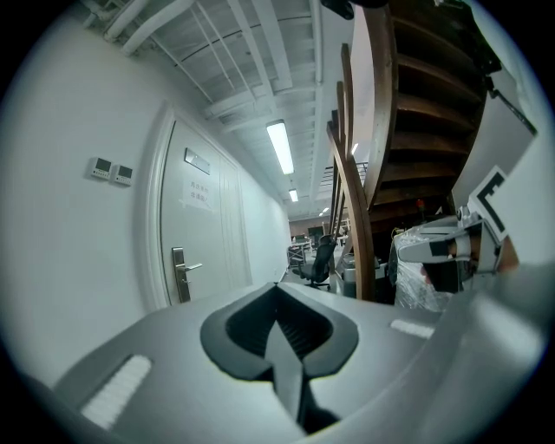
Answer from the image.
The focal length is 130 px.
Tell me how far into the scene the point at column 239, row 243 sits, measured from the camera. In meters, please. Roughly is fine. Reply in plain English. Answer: The camera is 1.3 m from the point at column 239, row 243.
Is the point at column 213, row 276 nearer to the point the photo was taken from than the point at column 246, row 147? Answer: Yes
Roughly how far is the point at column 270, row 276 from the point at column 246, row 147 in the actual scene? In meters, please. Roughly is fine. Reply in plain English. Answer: Close to 2.1 m.
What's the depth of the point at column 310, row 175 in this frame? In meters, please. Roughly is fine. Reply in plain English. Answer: It's 3.0 m away.
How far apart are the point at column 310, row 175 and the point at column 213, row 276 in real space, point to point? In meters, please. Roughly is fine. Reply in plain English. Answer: Straight line: 2.9 m.
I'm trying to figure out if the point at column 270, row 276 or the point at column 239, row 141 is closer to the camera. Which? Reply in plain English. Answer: Pretty sure it's the point at column 239, row 141.
